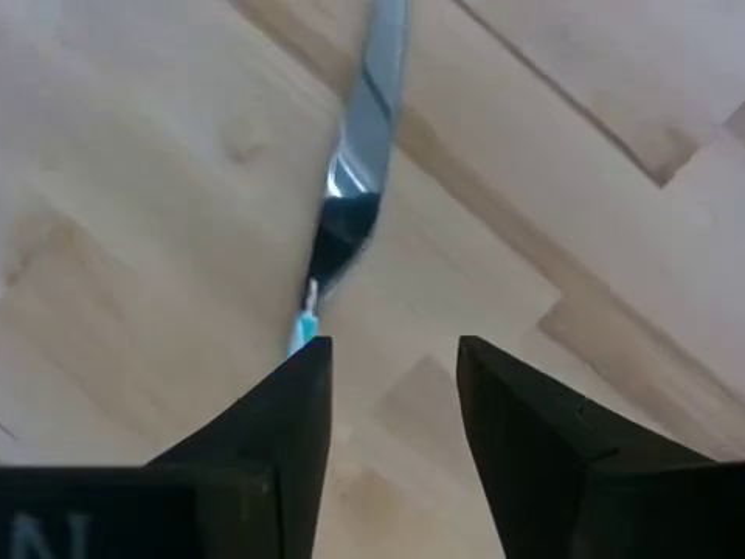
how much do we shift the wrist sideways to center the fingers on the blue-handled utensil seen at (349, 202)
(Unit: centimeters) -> Close to 1.3 centimeters to the left.
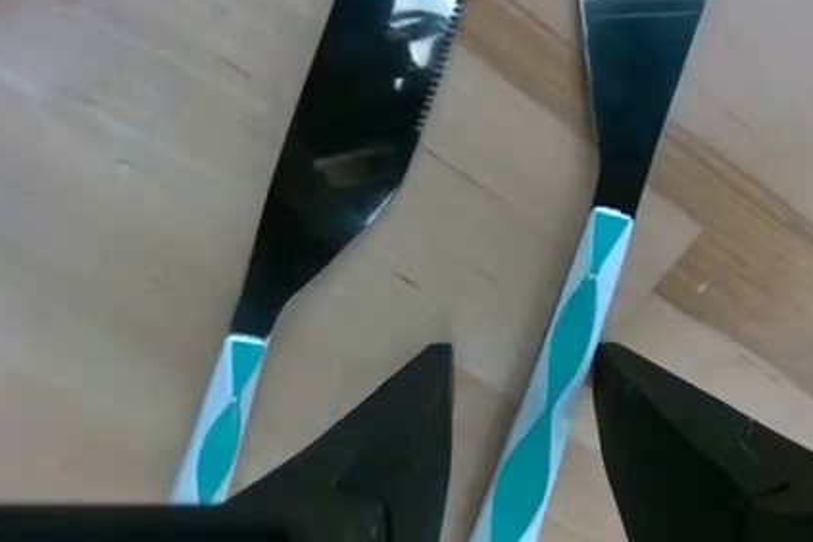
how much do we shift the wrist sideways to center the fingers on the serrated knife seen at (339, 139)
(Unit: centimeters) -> Close to 3.1 centimeters to the left.
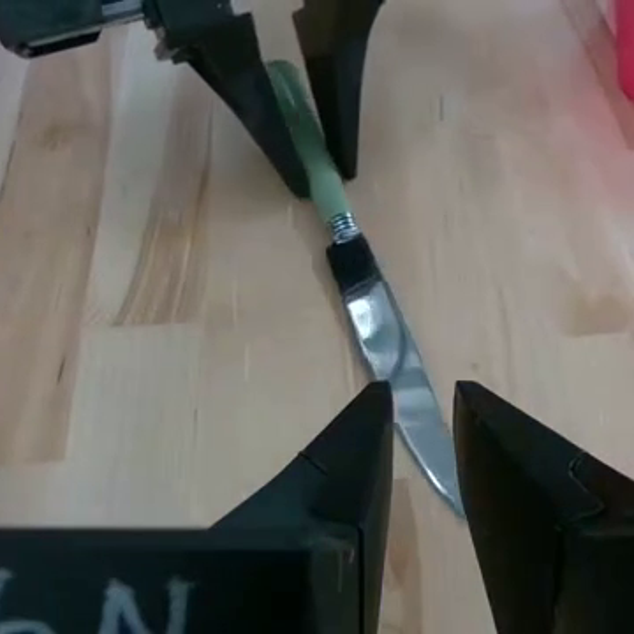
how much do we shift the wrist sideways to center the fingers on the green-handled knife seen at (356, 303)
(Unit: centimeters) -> Close to 1.9 centimeters to the left.
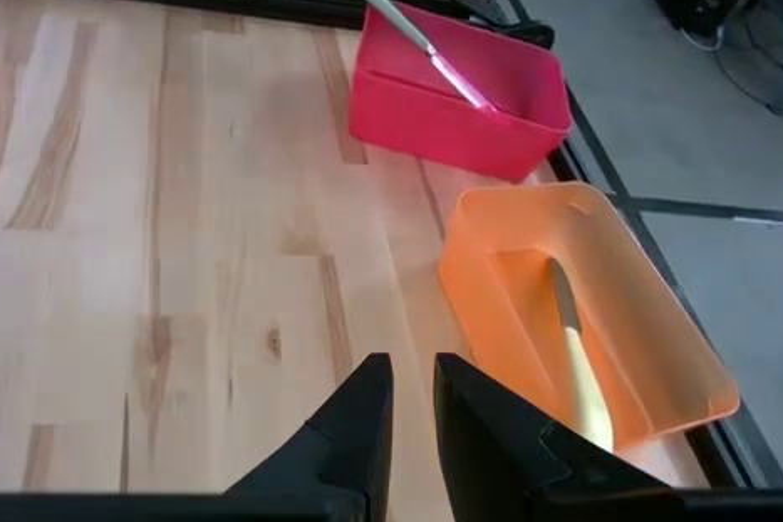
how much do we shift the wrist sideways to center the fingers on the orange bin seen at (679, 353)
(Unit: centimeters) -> Close to 18.8 centimeters to the right.
